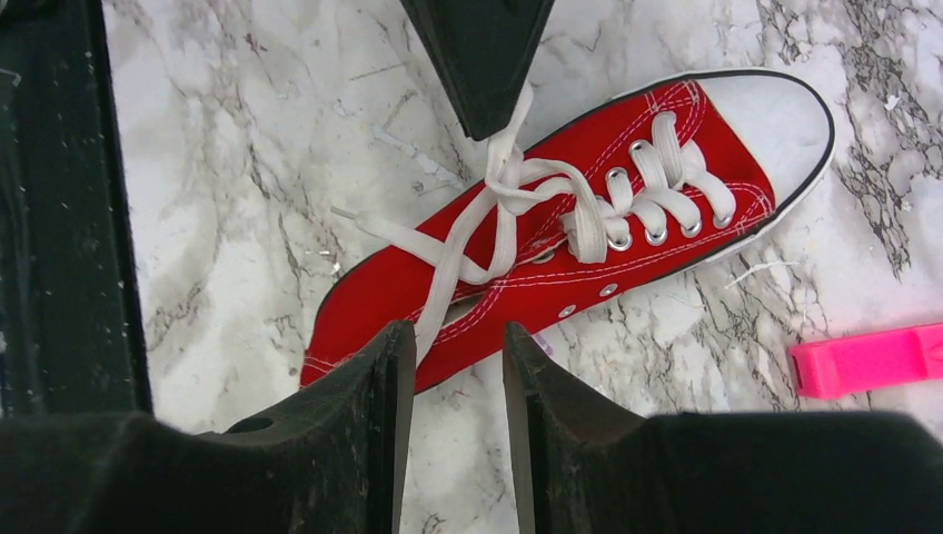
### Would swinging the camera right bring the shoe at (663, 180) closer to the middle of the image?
yes

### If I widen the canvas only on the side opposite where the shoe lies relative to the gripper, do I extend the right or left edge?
left

